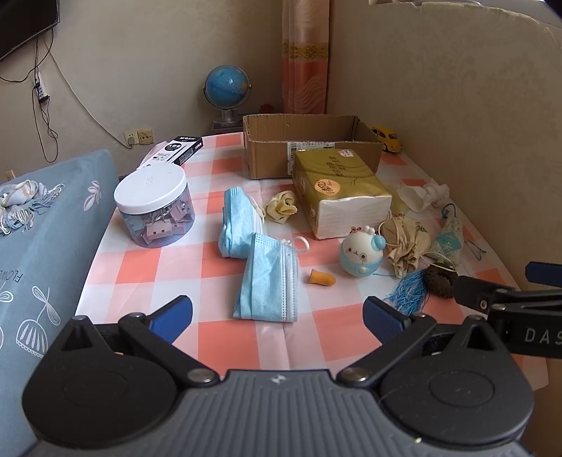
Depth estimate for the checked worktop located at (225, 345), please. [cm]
I'd say 21.9cm.
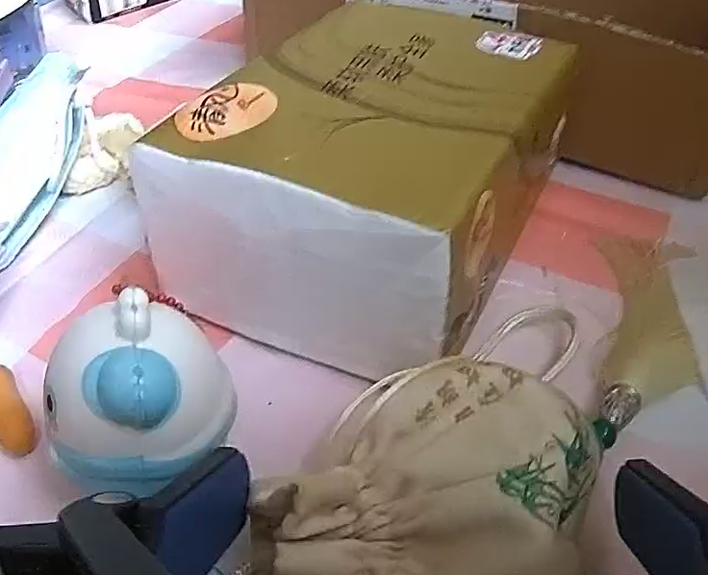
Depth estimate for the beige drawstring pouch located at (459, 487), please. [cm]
I'd say 13.7cm.
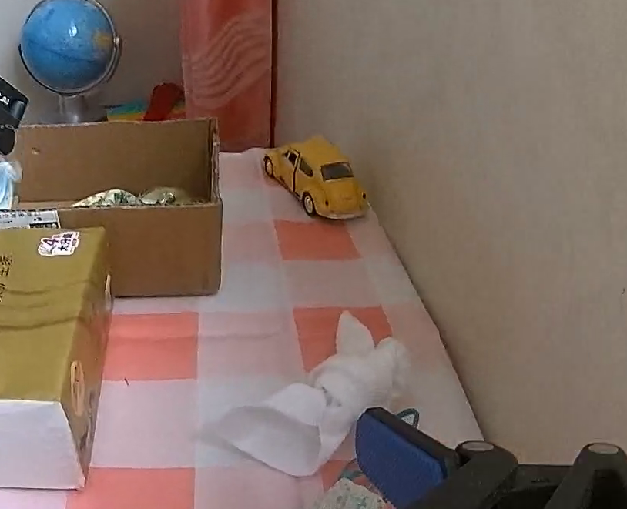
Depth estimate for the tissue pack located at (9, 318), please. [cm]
I'd say 21.9cm.
